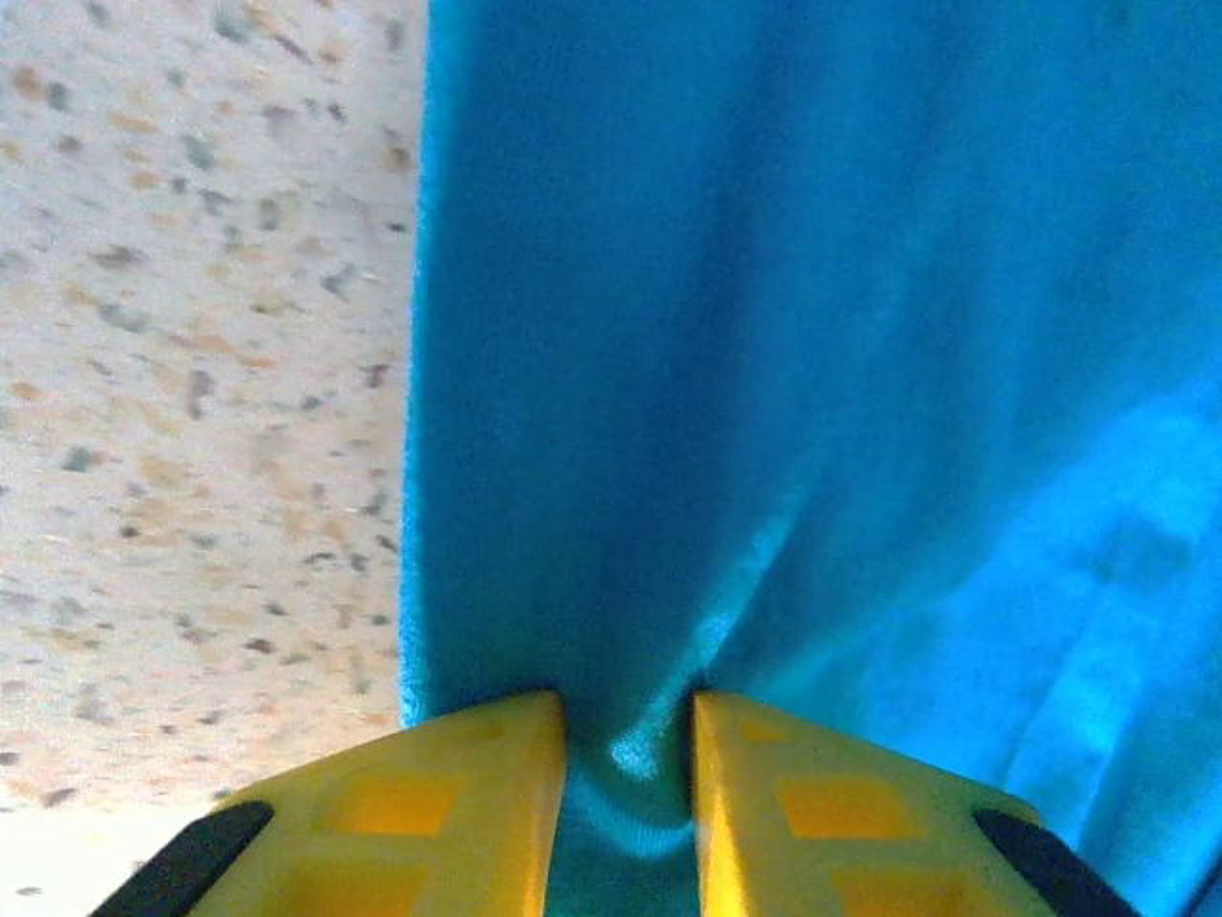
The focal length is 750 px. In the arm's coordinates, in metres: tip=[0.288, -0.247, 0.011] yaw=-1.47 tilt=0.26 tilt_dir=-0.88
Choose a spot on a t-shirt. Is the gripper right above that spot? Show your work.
T-shirt: pixel (860, 344)
Spot straight below the gripper: (620, 727)
Error right in the picture ≈ 0.028 m
Error up in the picture ≈ 0.047 m
Picture right, in the arm's axes = (cos(yaw), sin(yaw)) = (cos(-1.47), sin(-1.47)) = (0.101, -0.995)
Picture up, in the arm's axes = (-sin(yaw), cos(yaw)) = (0.995, 0.101)
Move = error right × picture right + error up × picture up = 0.028 × (0.101, -0.995) + 0.047 × (0.995, 0.101) = (0.050, -0.023) m
Goal = tip + move = (0.288, -0.247) + (0.050, -0.023) = (0.338, -0.270) m
Distance to move = √(0.050² + (-0.023)²) = 0.055 m
Lined up (within 0.02 m)? 0.055 ≥ 0.02, so no
